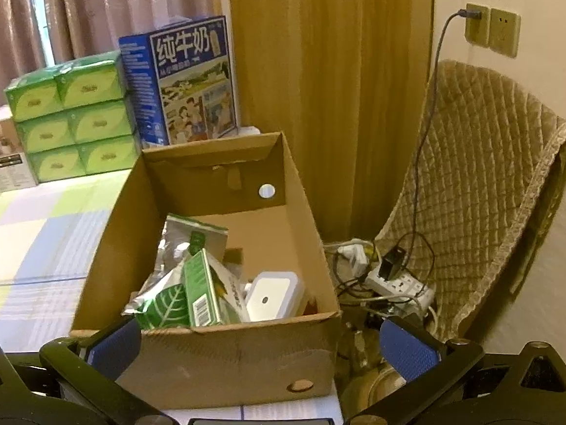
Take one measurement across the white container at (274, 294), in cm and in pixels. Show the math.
Actual size: about 5.7 cm
Edge pixels: (245, 298), (303, 293)
Size in pixels = sqrt((303 - 245)^2 + (298 - 293)^2) = 58 px
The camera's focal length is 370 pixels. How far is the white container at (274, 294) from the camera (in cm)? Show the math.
Depth = focal length * actual size / size in pixels = 370 * 5.7 / 58 = 36.4 cm
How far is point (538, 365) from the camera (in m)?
0.07
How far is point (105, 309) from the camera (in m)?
0.32
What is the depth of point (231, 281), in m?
0.38
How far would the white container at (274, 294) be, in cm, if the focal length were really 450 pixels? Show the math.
Depth = focal length * actual size / size in pixels = 450 * 5.7 / 58 = 44.2 cm
